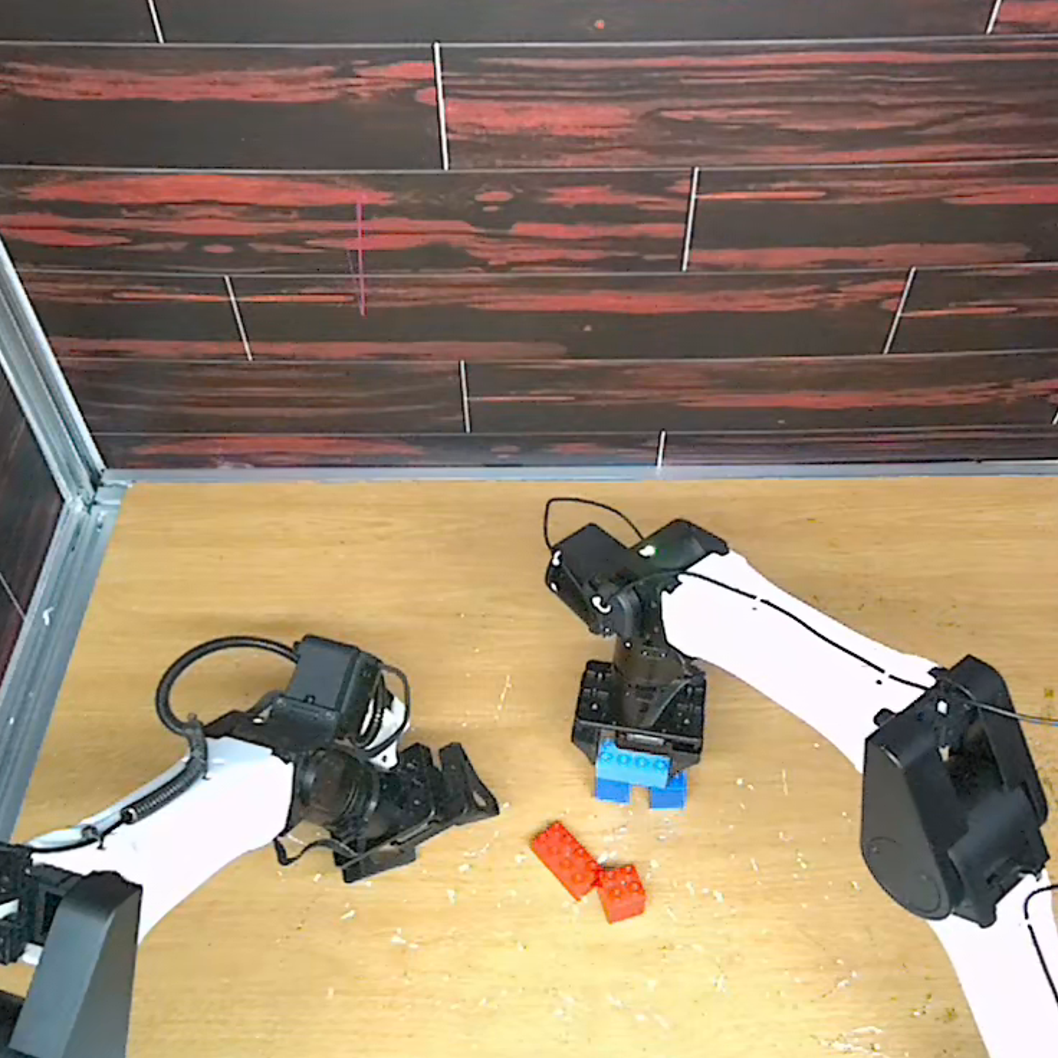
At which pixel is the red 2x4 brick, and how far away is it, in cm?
(571, 866), 91.0 cm
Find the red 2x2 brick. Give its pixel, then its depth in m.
(624, 893), 0.874 m
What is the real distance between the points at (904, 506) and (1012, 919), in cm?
67.8
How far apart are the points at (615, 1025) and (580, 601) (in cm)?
34.4
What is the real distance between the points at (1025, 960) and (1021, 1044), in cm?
5.9
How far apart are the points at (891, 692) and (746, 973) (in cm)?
38.7
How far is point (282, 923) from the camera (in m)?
0.901
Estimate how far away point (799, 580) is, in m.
1.140
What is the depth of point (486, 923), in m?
0.903
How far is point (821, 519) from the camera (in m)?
1.185
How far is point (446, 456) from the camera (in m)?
1.246
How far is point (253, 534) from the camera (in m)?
1.176
